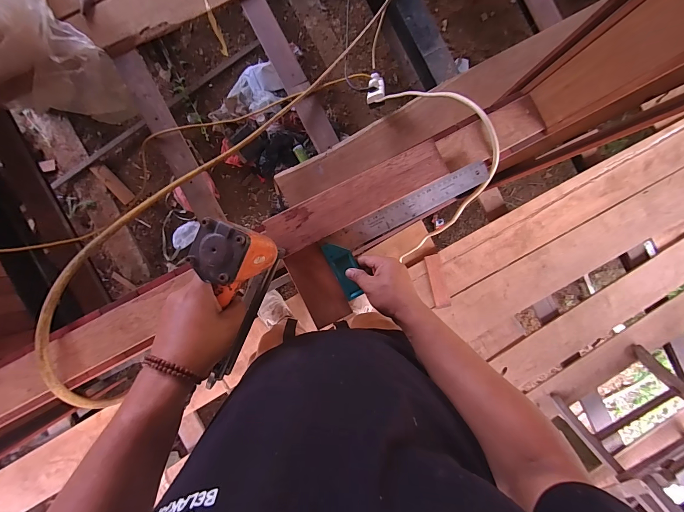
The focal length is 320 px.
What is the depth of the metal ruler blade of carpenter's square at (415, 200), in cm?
52.2
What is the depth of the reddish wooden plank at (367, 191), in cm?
50.5
